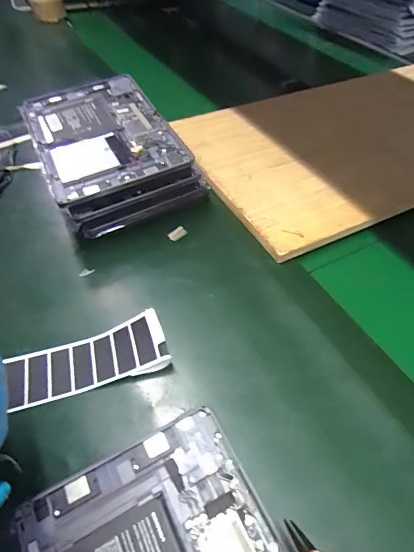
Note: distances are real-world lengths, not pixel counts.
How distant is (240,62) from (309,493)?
2.980 feet

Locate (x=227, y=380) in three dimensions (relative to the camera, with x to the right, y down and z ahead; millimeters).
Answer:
(20, 102, 363)

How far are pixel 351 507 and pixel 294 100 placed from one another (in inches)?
25.59

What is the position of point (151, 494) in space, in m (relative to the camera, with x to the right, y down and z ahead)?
(-0.043, 0.169, 0.287)

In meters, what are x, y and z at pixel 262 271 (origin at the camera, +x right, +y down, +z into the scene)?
(0.065, -0.005, 0.438)

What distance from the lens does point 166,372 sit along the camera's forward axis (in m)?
0.37

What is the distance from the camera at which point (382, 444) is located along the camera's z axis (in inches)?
12.52

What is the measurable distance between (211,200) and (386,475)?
371mm

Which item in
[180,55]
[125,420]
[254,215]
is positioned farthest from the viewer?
[180,55]

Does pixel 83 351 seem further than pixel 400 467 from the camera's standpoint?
Yes

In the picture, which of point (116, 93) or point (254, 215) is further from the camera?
point (116, 93)

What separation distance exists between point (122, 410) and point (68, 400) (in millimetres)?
52

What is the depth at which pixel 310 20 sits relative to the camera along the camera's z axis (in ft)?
3.49

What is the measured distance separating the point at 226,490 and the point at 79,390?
0.537ft

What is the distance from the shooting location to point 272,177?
21.30 inches

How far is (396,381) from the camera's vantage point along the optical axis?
1.149 feet

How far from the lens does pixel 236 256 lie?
459 millimetres

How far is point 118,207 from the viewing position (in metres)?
0.45

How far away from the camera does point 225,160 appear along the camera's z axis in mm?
558

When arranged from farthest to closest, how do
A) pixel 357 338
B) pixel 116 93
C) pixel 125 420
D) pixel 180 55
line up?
1. pixel 180 55
2. pixel 116 93
3. pixel 357 338
4. pixel 125 420

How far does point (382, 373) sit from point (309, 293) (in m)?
0.11

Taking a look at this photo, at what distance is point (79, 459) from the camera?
1.047 feet

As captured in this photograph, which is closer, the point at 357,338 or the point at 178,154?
the point at 357,338
